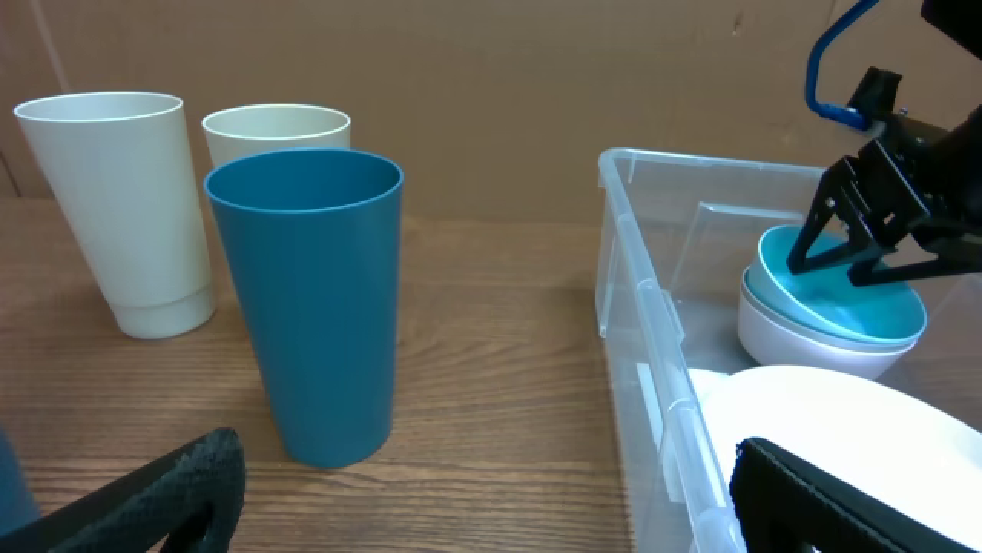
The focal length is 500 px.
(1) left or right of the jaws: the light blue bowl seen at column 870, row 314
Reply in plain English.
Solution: I'm going with right.
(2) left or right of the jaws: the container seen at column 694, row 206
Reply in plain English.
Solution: I'm going with right.
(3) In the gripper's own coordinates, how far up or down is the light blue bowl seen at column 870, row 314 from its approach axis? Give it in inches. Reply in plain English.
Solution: Move 4.7 inches down.
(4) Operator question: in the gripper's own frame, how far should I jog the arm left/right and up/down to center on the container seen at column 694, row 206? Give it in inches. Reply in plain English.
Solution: The gripper should go 6.8 inches right and 2.4 inches down.
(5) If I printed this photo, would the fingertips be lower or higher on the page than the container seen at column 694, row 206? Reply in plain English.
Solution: The fingertips are lower in the photo.
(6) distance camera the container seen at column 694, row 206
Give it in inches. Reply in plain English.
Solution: I'd say 16.8 inches.
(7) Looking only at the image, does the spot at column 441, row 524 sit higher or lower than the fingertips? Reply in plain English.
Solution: The spot at column 441, row 524 is lower in the image.
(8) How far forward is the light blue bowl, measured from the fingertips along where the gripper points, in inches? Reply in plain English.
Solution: That'd be 10.1 inches.
